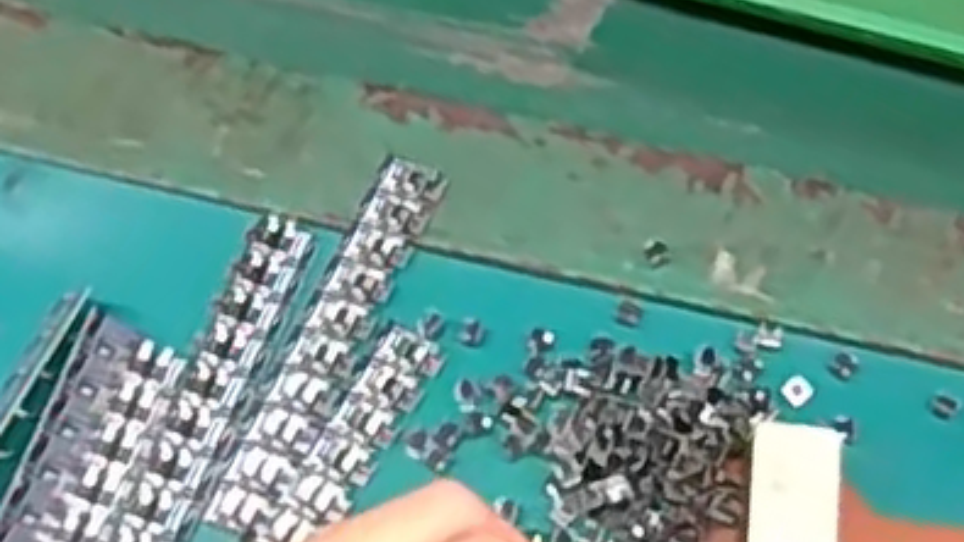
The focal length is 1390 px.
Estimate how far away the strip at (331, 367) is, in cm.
36.6
